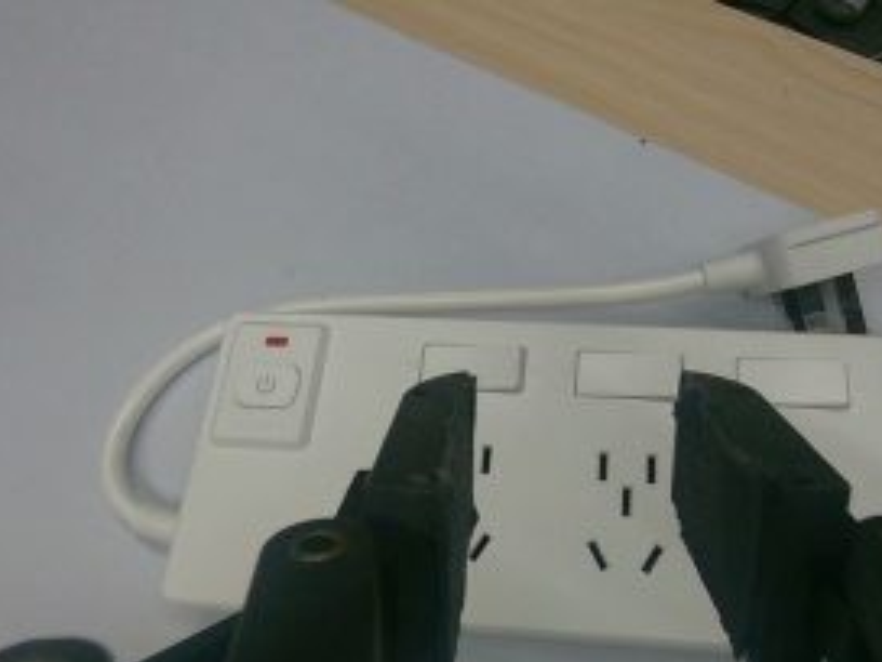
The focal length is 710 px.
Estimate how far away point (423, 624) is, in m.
0.08
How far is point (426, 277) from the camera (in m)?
0.24
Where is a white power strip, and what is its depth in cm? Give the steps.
Location: (578, 569)
Opposite edges: (579, 637), (593, 326)
Span in the image = √((593 − 579)² + (637 − 326)²) = 311 px
Real span ≈ 8.4 cm
Distance from the camera = focal length × real span / span in the image = 710 × 8.4 / 311 = 19.2 cm
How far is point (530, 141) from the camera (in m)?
0.26
